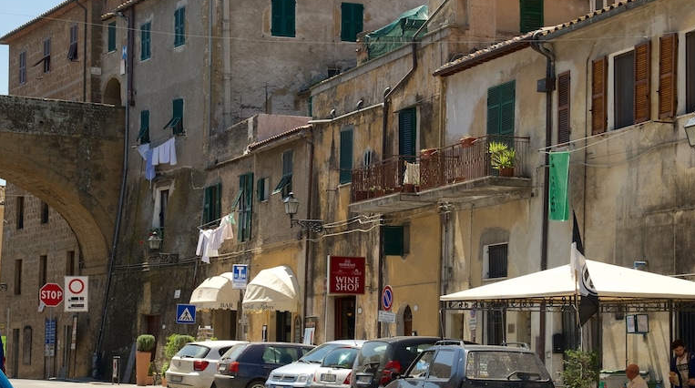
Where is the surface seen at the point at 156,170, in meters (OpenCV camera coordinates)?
(-6.66, -0.81, 46.31)

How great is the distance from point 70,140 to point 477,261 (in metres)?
23.1

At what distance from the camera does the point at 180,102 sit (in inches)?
1757

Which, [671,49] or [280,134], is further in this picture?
[280,134]

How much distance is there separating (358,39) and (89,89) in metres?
18.2

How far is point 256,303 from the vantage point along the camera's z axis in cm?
3578

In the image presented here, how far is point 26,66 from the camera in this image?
57731 mm

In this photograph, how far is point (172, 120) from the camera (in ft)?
148

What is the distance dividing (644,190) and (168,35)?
26327mm

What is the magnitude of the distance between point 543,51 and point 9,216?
1552 inches

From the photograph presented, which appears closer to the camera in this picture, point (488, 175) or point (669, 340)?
point (669, 340)

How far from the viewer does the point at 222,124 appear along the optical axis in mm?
42940

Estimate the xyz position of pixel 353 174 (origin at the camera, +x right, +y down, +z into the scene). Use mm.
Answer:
(151, -466, 31677)

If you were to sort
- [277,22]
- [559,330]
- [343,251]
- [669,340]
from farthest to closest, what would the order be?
1. [277,22]
2. [343,251]
3. [559,330]
4. [669,340]

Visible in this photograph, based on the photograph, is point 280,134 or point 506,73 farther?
point 280,134

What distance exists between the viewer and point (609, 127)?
2371 centimetres

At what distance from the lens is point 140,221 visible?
1870 inches

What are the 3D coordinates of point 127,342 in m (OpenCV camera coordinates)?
(-7.84, 5.32, 47.43)

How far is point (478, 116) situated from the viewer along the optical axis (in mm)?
28145

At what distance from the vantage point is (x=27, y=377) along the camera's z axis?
55745 millimetres

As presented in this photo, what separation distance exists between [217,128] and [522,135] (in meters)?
18.1

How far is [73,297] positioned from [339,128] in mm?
10082

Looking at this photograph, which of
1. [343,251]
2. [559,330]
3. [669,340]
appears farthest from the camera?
[343,251]
